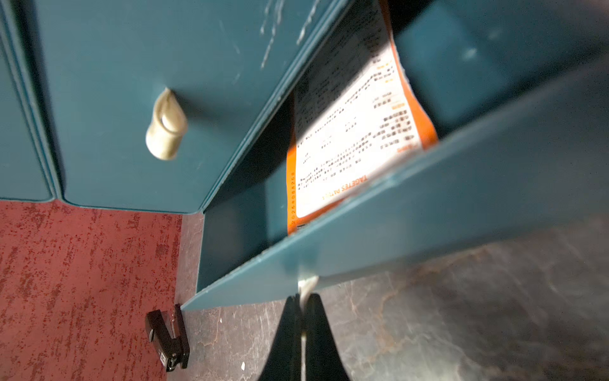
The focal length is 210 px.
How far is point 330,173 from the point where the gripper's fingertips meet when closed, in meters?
0.06

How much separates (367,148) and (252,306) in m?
0.21

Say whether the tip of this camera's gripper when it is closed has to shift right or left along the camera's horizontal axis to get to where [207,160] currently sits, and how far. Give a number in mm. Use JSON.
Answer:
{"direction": "left", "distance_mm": 55}

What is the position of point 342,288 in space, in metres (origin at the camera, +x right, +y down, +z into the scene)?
(0.028, 0.063, 0.143)

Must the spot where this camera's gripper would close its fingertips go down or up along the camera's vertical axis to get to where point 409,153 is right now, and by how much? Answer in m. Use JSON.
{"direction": "up", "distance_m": 0.063}

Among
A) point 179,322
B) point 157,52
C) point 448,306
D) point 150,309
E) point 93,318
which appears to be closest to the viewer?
point 157,52

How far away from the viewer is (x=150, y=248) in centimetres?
61.3

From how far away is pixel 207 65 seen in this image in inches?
3.09

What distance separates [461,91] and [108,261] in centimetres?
75.9

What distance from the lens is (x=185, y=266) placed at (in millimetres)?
514

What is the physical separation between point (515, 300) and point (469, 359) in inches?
1.17

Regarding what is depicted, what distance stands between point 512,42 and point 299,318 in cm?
11.0

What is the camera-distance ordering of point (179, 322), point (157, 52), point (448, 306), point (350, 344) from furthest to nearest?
point (179, 322), point (350, 344), point (448, 306), point (157, 52)

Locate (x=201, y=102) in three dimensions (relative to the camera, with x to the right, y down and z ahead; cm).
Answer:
(-4.2, -3.3, 9.1)

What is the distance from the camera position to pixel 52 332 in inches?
17.95

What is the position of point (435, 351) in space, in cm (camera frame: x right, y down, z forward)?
(6.2, 7.0, 9.8)

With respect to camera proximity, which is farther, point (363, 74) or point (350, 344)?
point (350, 344)

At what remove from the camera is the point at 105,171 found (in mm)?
112

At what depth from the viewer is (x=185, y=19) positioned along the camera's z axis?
66mm

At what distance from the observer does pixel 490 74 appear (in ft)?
0.23

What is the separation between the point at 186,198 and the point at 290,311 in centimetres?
11.1

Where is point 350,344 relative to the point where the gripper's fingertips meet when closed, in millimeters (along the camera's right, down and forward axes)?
(30, 40, 37)

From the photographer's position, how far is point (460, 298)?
0.09 meters

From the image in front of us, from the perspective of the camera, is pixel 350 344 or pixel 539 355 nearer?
pixel 539 355

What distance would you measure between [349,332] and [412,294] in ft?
0.17

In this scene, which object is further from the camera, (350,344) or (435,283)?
(350,344)

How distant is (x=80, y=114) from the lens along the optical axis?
0.08m
